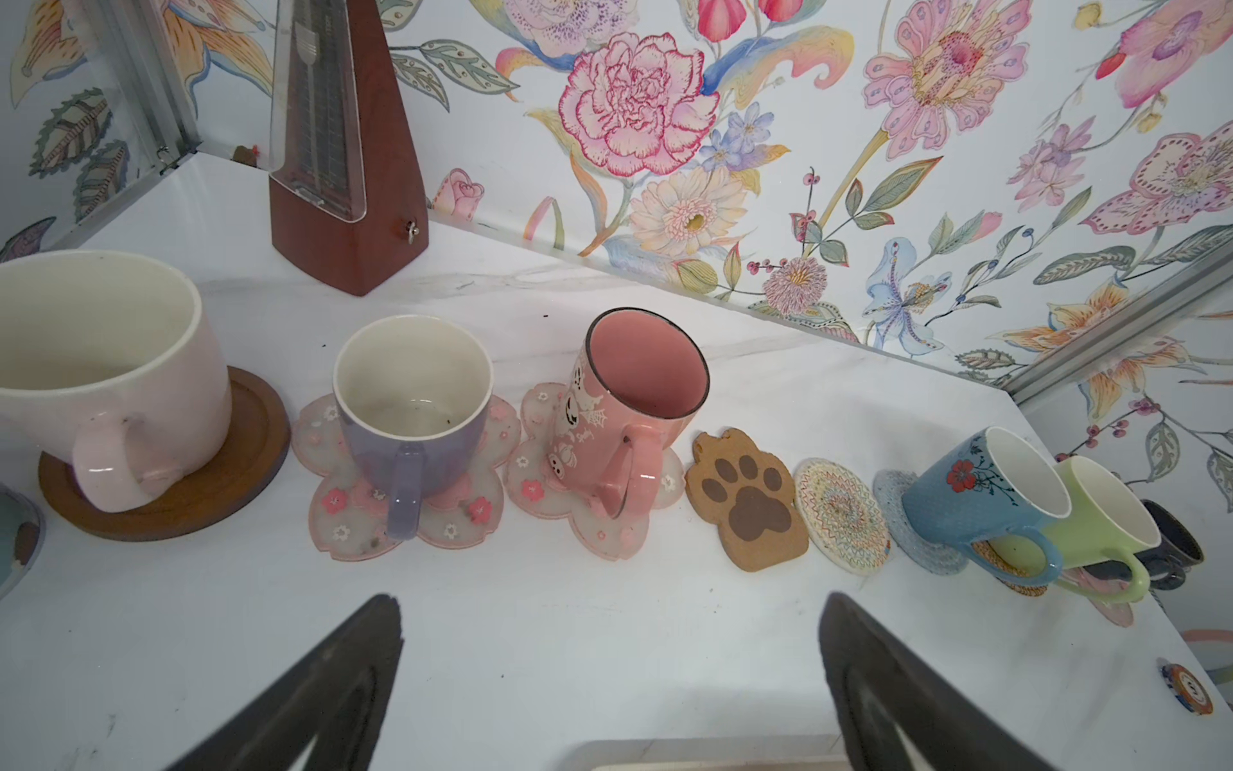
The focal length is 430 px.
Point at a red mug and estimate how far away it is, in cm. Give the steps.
Location: (665, 373)
Edge pixels: (581, 494), (669, 320)
Size in the image = √((669 − 581)² + (494 − 320)²) = 195 px
True size ≈ 13.4 cm
Distance = focal length × true size ÷ size in the image = 430 × 13.4 ÷ 195 = 29.5 cm
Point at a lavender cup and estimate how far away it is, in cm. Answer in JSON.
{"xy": [413, 367], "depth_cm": 30.0}
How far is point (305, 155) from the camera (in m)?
0.324
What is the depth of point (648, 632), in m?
0.298
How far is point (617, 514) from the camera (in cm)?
32.5
